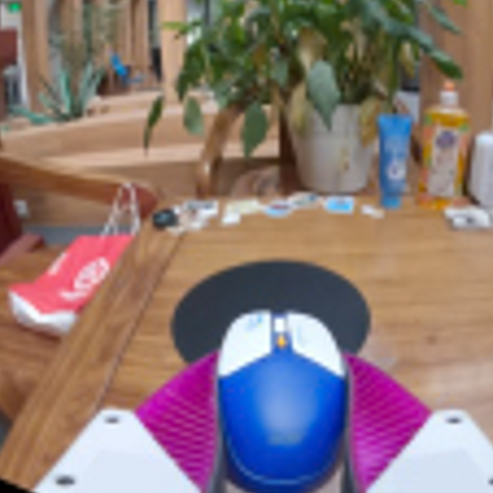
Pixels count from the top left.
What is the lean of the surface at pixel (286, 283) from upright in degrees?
89

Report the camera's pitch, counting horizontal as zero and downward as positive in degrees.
31

